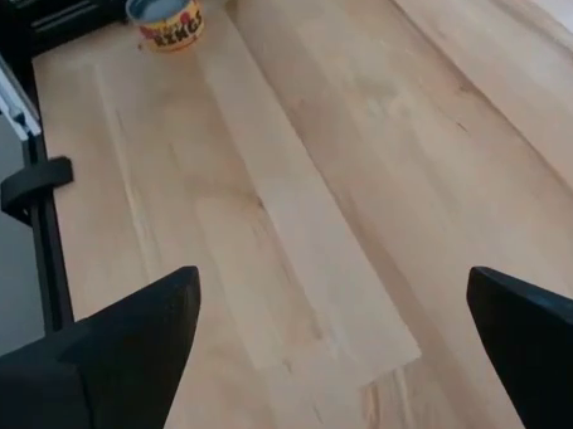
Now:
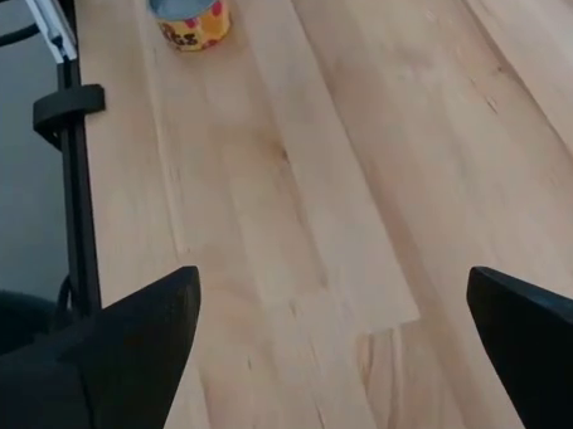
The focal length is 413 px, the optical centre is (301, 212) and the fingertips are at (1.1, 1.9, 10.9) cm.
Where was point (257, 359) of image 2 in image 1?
out of view
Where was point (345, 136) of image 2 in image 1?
[319, 176]
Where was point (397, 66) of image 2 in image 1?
[362, 99]
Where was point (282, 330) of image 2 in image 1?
[280, 391]
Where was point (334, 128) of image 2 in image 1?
[307, 170]
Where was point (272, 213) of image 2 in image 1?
[254, 265]
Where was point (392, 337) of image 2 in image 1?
[395, 379]
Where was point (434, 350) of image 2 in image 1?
[442, 388]
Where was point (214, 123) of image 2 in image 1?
[185, 182]
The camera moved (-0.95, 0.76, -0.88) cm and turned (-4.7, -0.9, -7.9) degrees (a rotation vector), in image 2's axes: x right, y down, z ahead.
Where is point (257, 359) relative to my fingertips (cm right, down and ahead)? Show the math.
Match in image 1: out of view, so can't triangulate
Depth ≈ 24.5 cm
Right of the camera = (x − centre x) × depth / focal length = (257 − 301) × 24.5 / 413 = -2.6 cm
Down from the camera = (y − centre y) × depth / focal length = (359 − 212) × 24.5 / 413 = 8.7 cm
Offset = (right, down, depth) − fingertips = (-2.6, 8.7, 24.5) − (1.1, 1.9, 10.9) = (-3.7, 6.8, 13.6) cm
Would the fingertips close on that exact spot? no
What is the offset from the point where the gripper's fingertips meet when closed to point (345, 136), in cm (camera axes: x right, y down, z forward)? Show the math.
Match in image 1: (319, 176)
Lens distortion: small
Corrected for the turn = (319, 176) rotated by (4.7, 0.9, 7.9) degrees = (333, 145)
Disparity in x = 333 − 345 = -12 px
Pixels from centre = 333 − 301 = 32 px
Depth = (focal length × move right − pixels from centre × move ahead) / disparity = (413 × (-0.95) − 32 × (-0.88)) / (-12) = (-392.35 − (-28.16)) / (-12) = -364.19 / (-12) = 30.3 cm
Right of the camera = (x − centre x) × depth / focal length = (345 − 301) × 30.3 / 413 = 3.2 cm
Down from the camera = (y − centre y) × depth / focal length = (136 − 212) × 30.3 / 413 = -5.6 cm
Offset = (right, down, depth) − fingertips = (3.2, -5.6, 30.3) − (1.1, 1.9, 10.9) = (2.1, -7.5, 19.4) cm
Would the fingertips close on that exact spot? no
